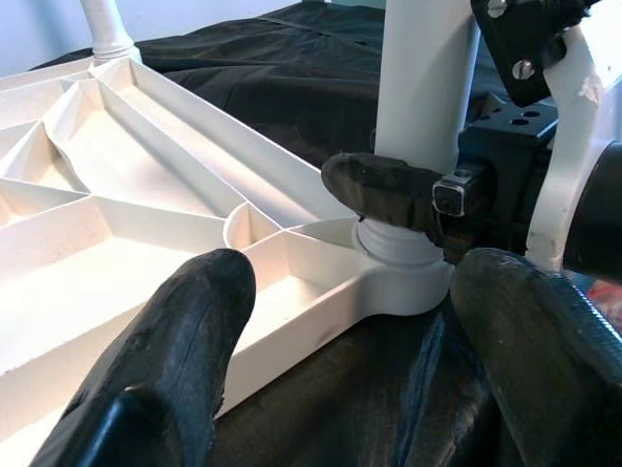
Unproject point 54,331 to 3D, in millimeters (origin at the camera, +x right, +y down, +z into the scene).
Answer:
(-116, 44, 197)

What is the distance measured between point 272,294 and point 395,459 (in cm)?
9.1

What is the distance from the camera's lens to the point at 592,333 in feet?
0.202

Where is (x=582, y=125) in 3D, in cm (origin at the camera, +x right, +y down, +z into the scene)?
(7.1, -2.8, 11.3)

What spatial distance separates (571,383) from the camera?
61 mm

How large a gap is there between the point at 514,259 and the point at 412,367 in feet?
0.365

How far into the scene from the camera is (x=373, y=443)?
15.8 centimetres

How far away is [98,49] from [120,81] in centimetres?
5.1

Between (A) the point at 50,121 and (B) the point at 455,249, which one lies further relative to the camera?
(A) the point at 50,121

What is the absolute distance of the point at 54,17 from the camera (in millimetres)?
542

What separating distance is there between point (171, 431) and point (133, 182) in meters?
0.264

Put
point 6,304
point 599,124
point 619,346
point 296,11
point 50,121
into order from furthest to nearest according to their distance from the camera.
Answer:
point 296,11 → point 50,121 → point 6,304 → point 599,124 → point 619,346

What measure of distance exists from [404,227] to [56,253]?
18.6 cm

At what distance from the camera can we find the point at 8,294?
0.217 meters

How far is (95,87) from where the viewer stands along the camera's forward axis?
403 mm

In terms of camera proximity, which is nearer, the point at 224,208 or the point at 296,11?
the point at 224,208

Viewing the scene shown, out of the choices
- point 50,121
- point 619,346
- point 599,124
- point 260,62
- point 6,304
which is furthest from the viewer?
point 260,62

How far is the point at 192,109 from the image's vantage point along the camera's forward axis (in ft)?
1.219

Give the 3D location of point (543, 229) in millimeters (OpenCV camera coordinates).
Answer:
(67, -1, 123)

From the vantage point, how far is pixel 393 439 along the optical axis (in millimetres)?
158

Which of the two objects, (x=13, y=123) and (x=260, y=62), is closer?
(x=13, y=123)

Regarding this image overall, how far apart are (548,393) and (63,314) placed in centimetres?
20.8

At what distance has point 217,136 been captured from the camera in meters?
0.347
